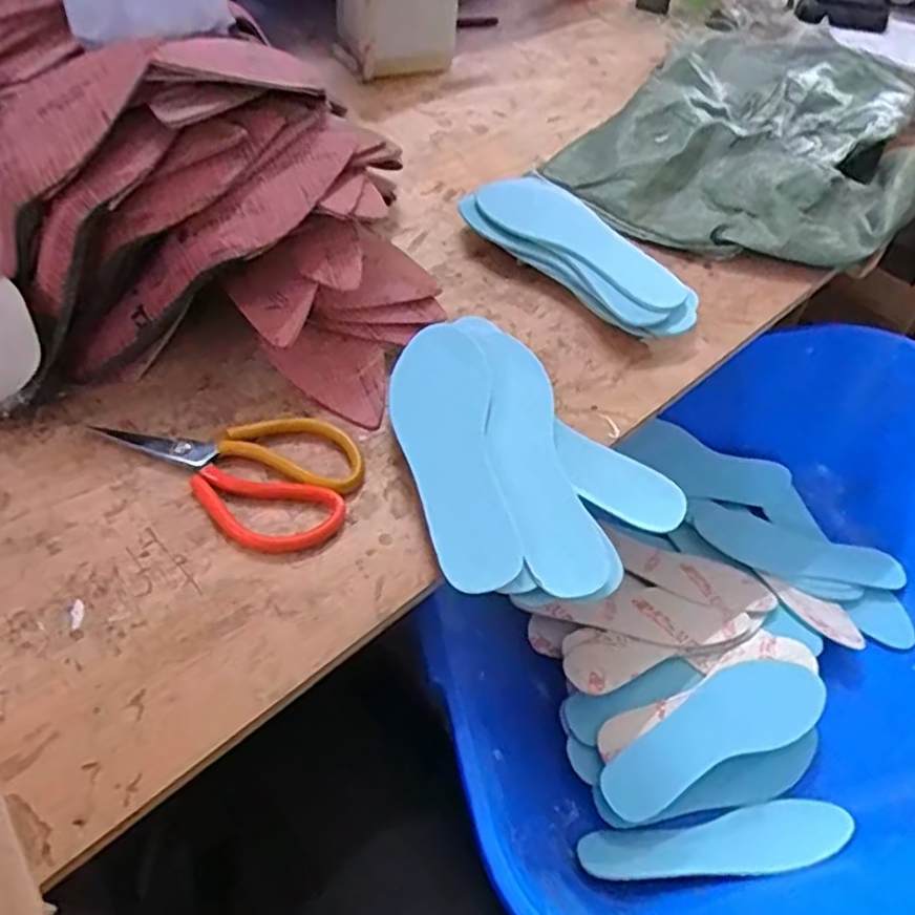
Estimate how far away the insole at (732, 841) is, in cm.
57.9
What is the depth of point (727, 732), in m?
0.613
